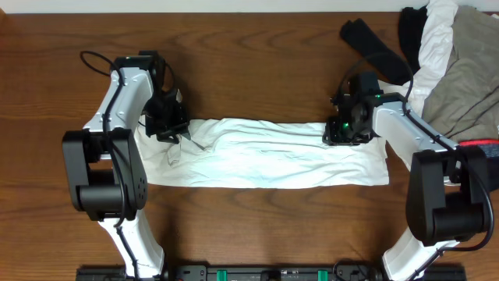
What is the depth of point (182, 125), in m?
0.788
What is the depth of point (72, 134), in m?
0.496
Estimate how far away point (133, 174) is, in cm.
50.5
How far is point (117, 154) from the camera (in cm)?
48.8
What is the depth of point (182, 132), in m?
0.807
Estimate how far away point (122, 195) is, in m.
0.505
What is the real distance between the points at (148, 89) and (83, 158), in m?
0.196
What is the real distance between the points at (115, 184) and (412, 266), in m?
0.499
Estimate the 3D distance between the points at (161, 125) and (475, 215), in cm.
59.9
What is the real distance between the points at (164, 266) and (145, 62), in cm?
40.0
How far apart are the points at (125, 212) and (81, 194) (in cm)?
6.6
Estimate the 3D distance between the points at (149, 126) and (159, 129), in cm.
3.1
